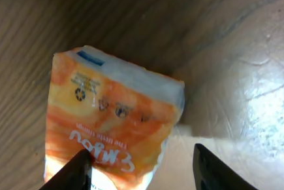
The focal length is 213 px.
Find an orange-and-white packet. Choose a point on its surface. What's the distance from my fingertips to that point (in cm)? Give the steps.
Where the fingertips would meet: at (136, 166), depth: about 9.5 cm
Orange-and-white packet: at (110, 122), depth: about 8.2 cm
Forward = object depth - fingertip depth = 8.2 - 9.5 = -1.3 cm
Right of the fingertips: about -1.0 cm
Down from the fingertips: about -2.2 cm
Total distance = sqrt(forward^2 + right^2 + down^2) = sqrt((-1.3)^2 + (-1.0)^2 + (-2.2)^2) = 2.7 cm
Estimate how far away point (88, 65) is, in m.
0.084
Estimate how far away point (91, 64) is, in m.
0.085
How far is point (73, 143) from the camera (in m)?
0.091
